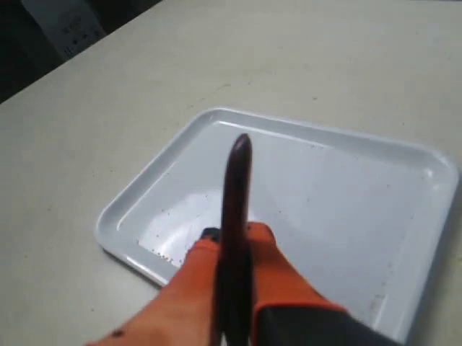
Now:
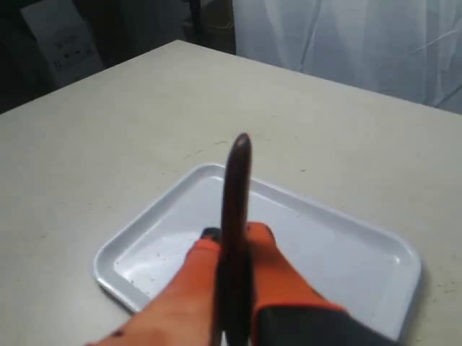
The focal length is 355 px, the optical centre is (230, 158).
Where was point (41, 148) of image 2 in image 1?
[43, 125]
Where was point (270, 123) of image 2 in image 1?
[277, 56]
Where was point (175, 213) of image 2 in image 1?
[178, 165]
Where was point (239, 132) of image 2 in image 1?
[243, 72]
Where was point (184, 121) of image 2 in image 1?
[184, 72]
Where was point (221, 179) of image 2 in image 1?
[226, 123]
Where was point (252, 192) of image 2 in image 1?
[260, 131]
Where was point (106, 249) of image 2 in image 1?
[108, 212]
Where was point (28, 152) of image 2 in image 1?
[31, 131]
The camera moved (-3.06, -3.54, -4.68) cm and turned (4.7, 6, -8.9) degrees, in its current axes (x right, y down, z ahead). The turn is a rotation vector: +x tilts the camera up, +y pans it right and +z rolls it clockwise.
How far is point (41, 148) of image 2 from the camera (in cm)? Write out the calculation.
Match in image 1: (43, 125)
Lens distortion: small
Corrected for the turn = (43, 125) rotated by (-4.7, -6, 8.9) degrees = (0, 120)
Disparity in x = 0 - 41 = -41 px
Pixels from centre = 0 - 230 = -230 px
Depth = (focal length × move right - pixels from centre × move ahead) / disparity = (355 × (-3.06) - (-230) × (-4.68)) / (-41) = (-1086.3 - 1076.4) / (-41) = -2162.7 / (-41) = 52.7 cm
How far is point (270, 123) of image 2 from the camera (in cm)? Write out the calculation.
Match in image 1: (277, 56)
Lens distortion: small
Corrected for the turn = (277, 56) rotated by (-4.7, -6, 8.9) degrees = (252, 93)
Disparity in y = 93 - 123 = -30 px
Pixels from centre = 93 - 158 = -65 px
Depth = (focal length × move down - pixels from centre × move ahead) / disparity = (355 × (-3.54) - (-65) × (-4.68)) / (-30) = (-1256.7 - 304.2) / (-30) = -1560.9 / (-30) = 52.0 cm
